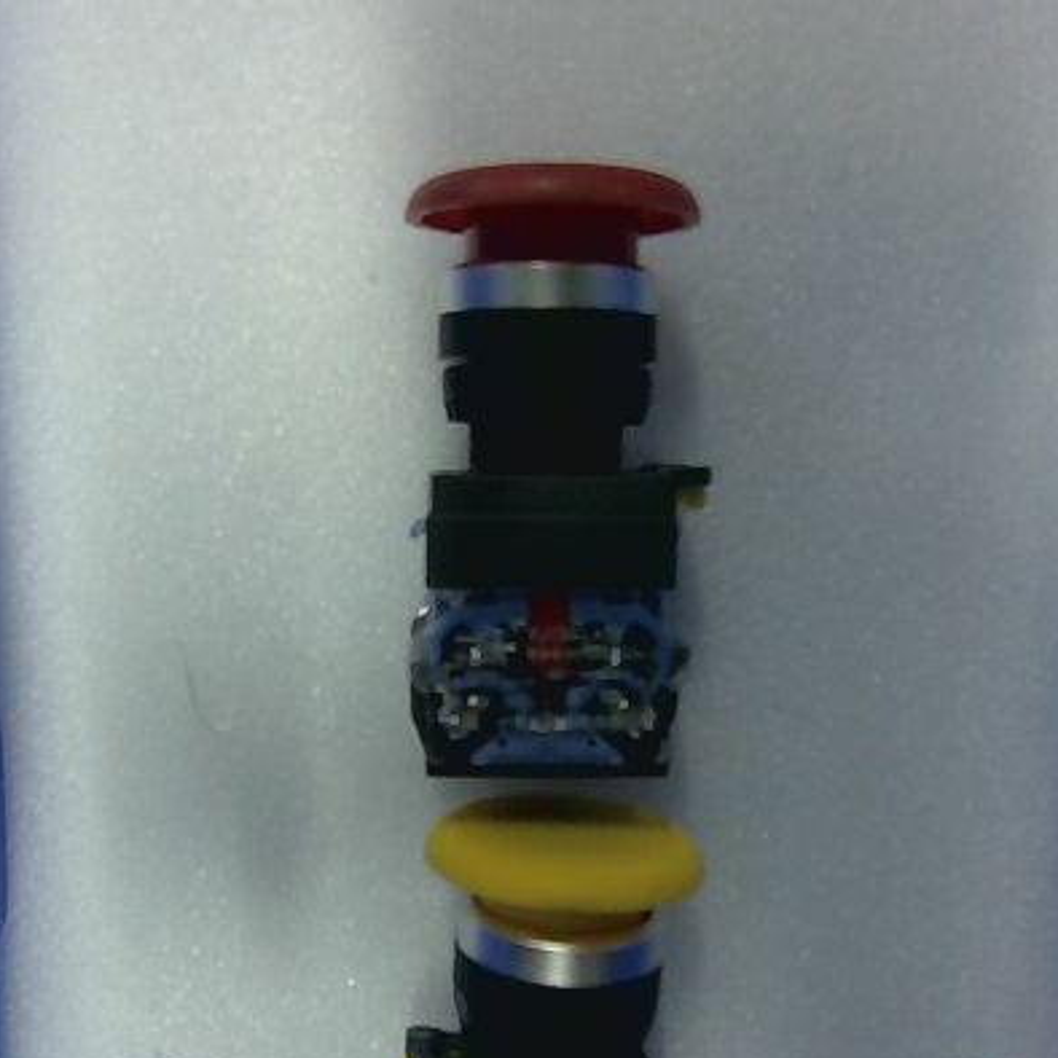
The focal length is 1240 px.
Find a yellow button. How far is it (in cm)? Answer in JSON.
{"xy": [530, 852], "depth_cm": 17.2}
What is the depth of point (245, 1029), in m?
0.205
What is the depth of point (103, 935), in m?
0.204
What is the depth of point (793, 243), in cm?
19.0
